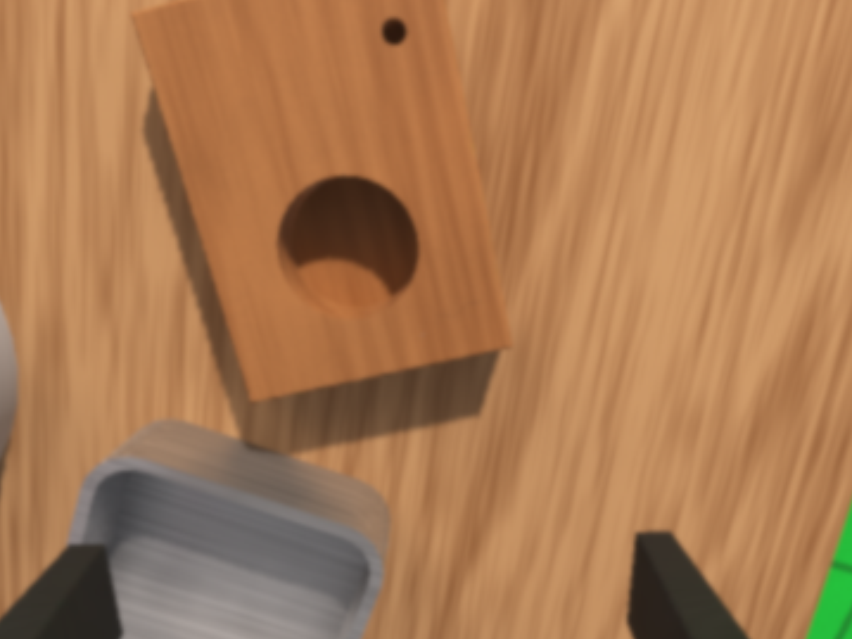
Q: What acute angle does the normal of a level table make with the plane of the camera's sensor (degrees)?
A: 79 degrees.
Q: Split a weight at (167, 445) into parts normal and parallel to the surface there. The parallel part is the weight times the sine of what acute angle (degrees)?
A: 90 degrees.
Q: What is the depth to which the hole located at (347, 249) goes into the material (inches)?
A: 0.6 inches.
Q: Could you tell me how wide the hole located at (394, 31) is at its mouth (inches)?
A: 0.2 inches.
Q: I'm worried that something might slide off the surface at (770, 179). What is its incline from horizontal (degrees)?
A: 0 degrees.
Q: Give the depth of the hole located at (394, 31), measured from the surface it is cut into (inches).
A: 0.2 inches.
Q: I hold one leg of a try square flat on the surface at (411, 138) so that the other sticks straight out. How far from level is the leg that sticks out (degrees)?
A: 90 degrees.
